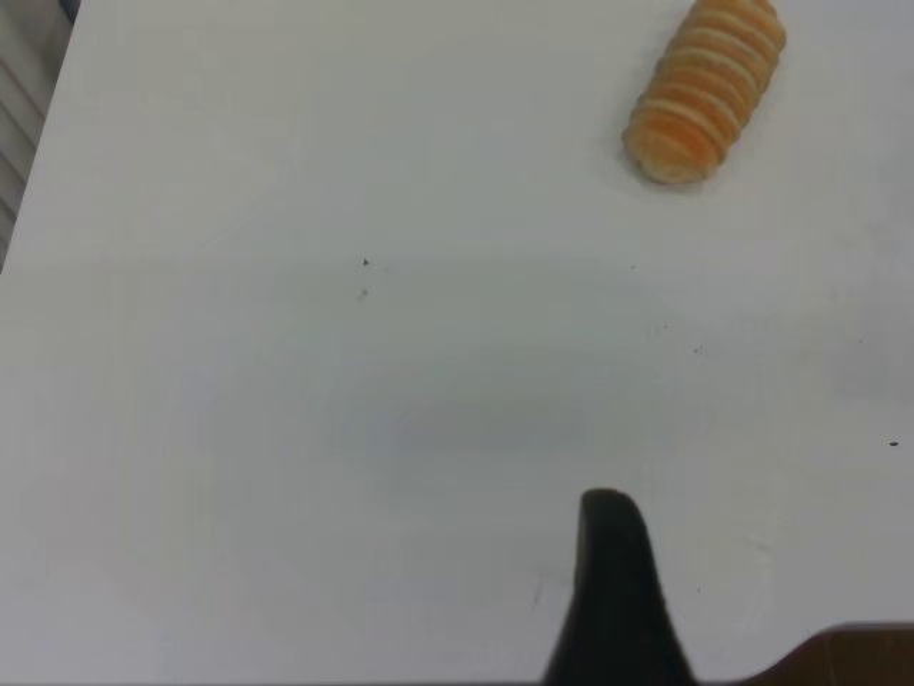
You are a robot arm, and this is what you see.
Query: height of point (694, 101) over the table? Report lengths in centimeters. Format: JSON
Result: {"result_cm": 3.8}
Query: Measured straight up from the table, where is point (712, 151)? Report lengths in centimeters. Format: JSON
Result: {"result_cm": 2.7}
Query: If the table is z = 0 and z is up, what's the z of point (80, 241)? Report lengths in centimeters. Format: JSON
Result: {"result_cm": 0.0}
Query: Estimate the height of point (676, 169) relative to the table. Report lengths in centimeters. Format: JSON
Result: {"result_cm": 2.0}
